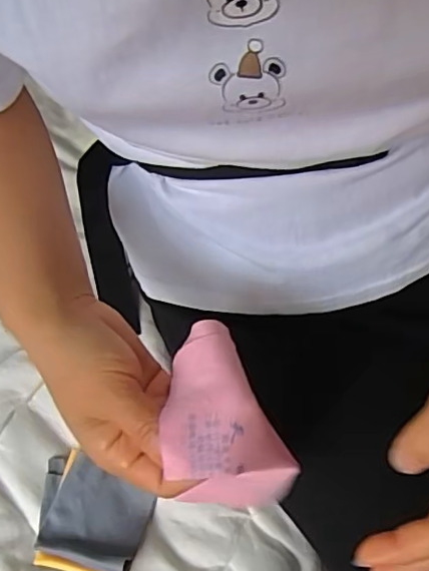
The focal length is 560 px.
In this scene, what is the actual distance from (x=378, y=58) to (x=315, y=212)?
0.120 m

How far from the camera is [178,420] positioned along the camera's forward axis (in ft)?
0.880

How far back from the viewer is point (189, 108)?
25.4 cm

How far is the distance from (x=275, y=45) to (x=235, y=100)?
0.030 metres

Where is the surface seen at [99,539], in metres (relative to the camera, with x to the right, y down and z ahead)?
(-0.089, 0.196, 0.433)

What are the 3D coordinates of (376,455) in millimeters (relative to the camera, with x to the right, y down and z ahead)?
(125, 131, 437)

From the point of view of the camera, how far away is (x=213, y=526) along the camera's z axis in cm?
45.0

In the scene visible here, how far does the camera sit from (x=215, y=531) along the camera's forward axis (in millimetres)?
449

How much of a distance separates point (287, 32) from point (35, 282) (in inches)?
7.11

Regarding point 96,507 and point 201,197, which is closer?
point 201,197

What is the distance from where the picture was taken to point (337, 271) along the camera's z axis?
362mm

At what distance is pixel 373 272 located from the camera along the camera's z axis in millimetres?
362

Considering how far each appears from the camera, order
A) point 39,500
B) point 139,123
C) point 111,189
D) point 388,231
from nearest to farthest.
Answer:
point 139,123 → point 388,231 → point 111,189 → point 39,500

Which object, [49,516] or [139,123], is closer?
[139,123]

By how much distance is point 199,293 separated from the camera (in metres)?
0.396

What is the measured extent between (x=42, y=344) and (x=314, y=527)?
265mm

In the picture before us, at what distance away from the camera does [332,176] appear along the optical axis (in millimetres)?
319

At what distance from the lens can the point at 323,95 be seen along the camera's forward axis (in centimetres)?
24.2

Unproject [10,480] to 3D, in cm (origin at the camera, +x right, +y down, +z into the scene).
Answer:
(-17.2, 16.4, 47.1)

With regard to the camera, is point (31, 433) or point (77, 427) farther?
point (31, 433)

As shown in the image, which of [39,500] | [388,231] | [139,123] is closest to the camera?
[139,123]

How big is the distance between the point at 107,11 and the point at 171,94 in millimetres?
44

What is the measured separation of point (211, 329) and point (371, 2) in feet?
0.555
